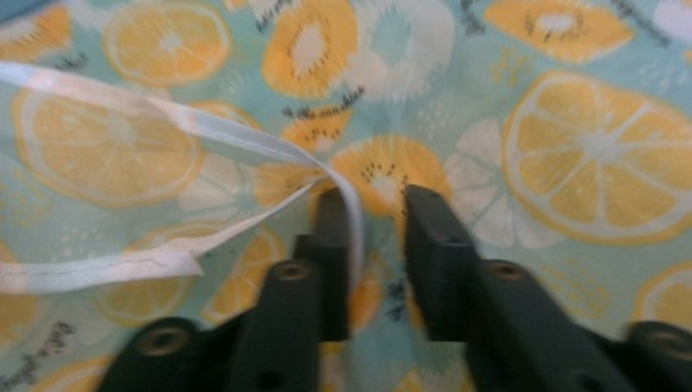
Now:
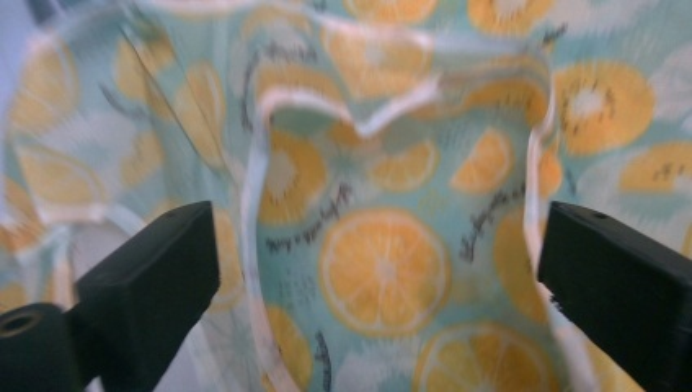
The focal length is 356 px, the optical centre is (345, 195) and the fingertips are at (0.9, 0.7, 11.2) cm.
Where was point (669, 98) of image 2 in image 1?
[466, 192]
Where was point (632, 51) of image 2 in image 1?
[427, 125]
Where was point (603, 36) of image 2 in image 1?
[399, 103]
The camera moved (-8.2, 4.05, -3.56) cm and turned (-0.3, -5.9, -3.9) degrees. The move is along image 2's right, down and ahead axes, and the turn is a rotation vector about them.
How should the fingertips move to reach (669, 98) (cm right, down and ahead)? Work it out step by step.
Match in image 1: (466, 192)
Lens distortion: small
Without the rotation = (466, 192) rotated by (0.3, 5.9, 3.9) degrees = (508, 200)
Shift in x = 508 - 669 = -161 px
Pixels from centre = 508 - 345 = 163 px
Depth = (focal length * move right - pixels from centre * move ahead) / shift = (356 * (-8.2) - 163 * (-3.56)) / (-161) = (-2919.2 - (-580.28)) / (-161) = -2338.92 / (-161) = 14.5 cm
Right of the camera = (x - centre x) * depth / focal length = (669 - 345) * 14.5 / 356 = 13.2 cm
Down from the camera = (y - centre y) * depth / focal length = (98 - 195) * 14.5 / 356 = -4.0 cm
Offset = (right, down, depth) - fingertips = (13.2, -4.0, 14.5) - (0.9, 0.7, 11.2) = (12.3, -4.7, 3.3) cm
Is that point where the fingertips would close? no
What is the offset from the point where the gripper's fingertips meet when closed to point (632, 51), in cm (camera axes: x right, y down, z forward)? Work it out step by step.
Match in image 1: (427, 125)
Lens distortion: small
Without the rotation = (427, 125) rotated by (0.3, 5.9, 3.9) degrees = (472, 128)
Shift in x = 472 - 632 = -160 px
Pixels from centre = 472 - 345 = 127 px
Depth = (focal length * move right - pixels from centre * move ahead) / shift = (356 * (-8.2) - 127 * (-3.56)) / (-160) = (-2919.2 - (-452.12)) / (-160) = -2467.08 / (-160) = 15.4 cm
Right of the camera ≈ 12.6 cm
Down from the camera ≈ -6.3 cm
Offset = (right, down, depth) - fingertips = (12.6, -6.3, 15.4) - (0.9, 0.7, 11.2) = (11.7, -7.0, 4.2) cm
Is that point where the fingertips would close? no
